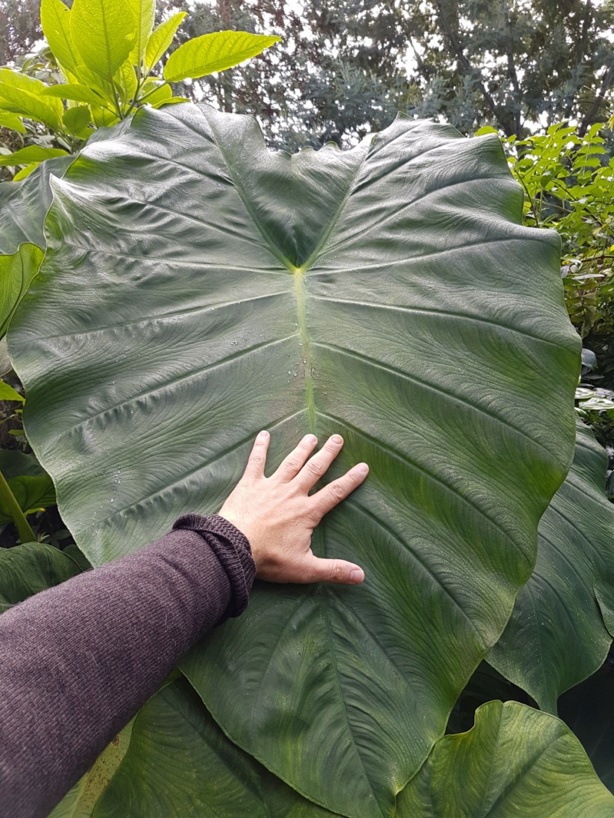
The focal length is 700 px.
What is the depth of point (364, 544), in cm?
73.3
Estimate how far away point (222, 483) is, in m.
0.768
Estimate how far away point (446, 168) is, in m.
0.946
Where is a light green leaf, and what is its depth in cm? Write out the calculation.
Location: (214, 53)
Edges: (163, 69), (280, 37)
Span in the image = √((280 - 163)² + (69 - 37)²) = 121 px
Actual span ≈ 20.5 cm
Distance from the camera = focal length · actual span / span in the image = 700 · 20.5 / 121 = 118.6 cm
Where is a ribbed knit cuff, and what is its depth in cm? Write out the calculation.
Location: (226, 554)
Edges: (199, 513), (248, 601)
Span in the image = √((248 - 199)² + (601 - 513)²) = 101 px
Actual span ≈ 9.8 cm
Distance from the camera = focal length · actual span / span in the image = 700 · 9.8 / 101 = 67.9 cm
